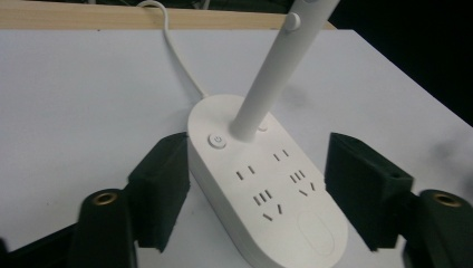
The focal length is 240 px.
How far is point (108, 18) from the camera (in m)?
0.34
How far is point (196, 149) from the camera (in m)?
0.20
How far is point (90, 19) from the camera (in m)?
0.33
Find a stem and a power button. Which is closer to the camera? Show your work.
Stem: pixel (268, 84), depth: about 17.3 cm
Power button: pixel (216, 140), depth: about 20.8 cm
Depths: 17.3 < 20.8
Closer to the camera: stem
